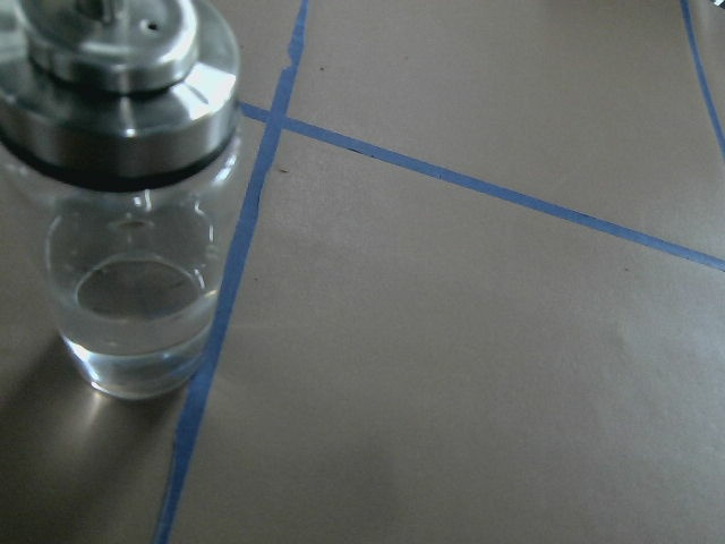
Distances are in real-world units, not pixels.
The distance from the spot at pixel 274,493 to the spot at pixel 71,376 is 10.2 centimetres.
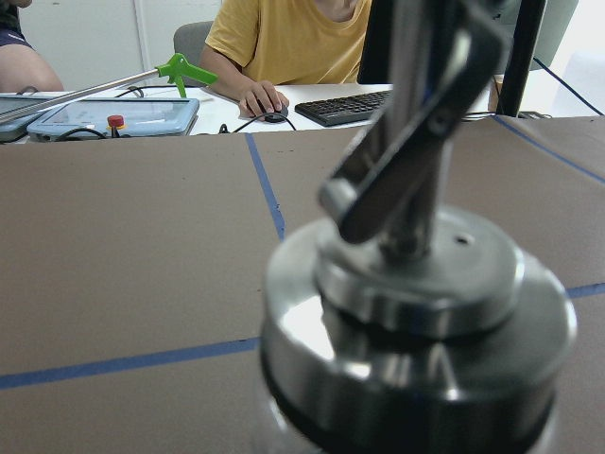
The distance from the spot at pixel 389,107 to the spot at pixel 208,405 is 18.6 centimetres.
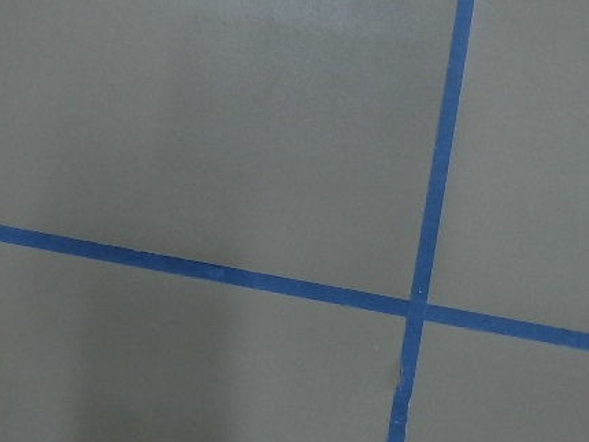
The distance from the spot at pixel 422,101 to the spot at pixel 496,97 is 4.5 centimetres.
